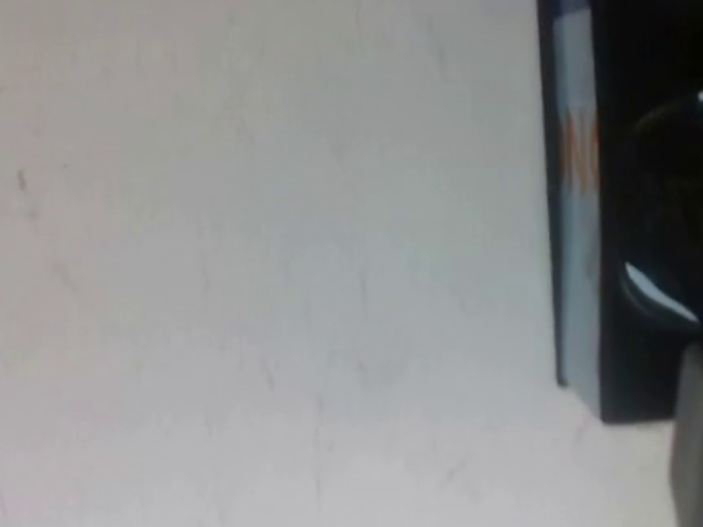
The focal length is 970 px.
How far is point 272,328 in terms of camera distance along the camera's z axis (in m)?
0.254

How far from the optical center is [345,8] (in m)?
0.241

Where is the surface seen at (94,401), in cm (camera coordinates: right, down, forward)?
(-6.6, 3.6, 25.6)

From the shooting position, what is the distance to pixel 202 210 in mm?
249

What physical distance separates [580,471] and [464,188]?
8.3cm

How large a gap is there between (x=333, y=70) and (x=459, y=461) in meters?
0.109

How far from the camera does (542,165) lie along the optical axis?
0.249 metres

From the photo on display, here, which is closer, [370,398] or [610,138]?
[610,138]

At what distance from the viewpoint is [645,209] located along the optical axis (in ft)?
0.721

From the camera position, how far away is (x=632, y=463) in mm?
263

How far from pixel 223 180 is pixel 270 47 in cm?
3.5

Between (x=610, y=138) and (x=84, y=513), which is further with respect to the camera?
(x=84, y=513)

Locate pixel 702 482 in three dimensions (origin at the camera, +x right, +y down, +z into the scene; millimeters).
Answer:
(38, 24, 105)

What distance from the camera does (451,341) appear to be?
0.841ft

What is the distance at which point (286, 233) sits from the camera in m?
0.250

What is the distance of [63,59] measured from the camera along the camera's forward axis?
0.241m

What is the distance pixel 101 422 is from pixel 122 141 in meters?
0.073

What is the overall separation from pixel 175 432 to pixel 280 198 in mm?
67

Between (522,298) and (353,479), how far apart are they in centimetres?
6.6

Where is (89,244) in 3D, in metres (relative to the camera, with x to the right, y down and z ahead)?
(-0.066, -0.005, 0.249)
